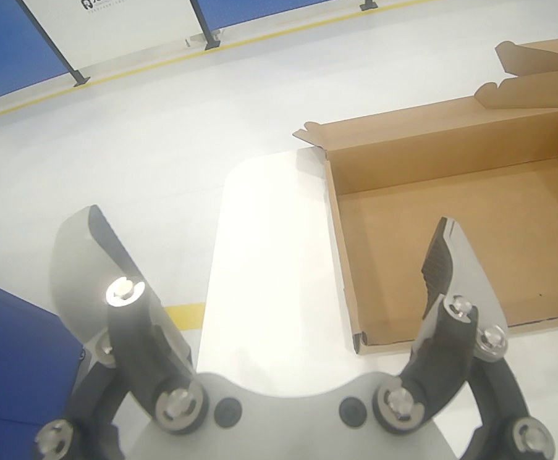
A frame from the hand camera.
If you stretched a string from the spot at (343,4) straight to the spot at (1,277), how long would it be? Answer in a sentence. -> Taking depth into account, the spot at (343,4) and the spot at (1,277) are 3.28m apart.
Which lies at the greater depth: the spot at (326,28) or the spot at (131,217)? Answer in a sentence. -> Depth comparison of the spot at (326,28) and the spot at (131,217): the farther is the spot at (326,28).
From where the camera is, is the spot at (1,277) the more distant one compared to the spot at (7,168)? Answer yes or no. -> no
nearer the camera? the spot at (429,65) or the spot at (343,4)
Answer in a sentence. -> Looking at the spot at (429,65) and the spot at (343,4), the camera sits closer to the spot at (429,65).
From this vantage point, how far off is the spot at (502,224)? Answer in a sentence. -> From the lens, the spot at (502,224) is about 0.32m away.
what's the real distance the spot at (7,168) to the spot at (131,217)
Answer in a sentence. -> The estimated distance from the spot at (131,217) to the spot at (7,168) is 1.56m.
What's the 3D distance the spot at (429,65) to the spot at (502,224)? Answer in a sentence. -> From the spot at (429,65) to the spot at (502,224) it is 1.94m.
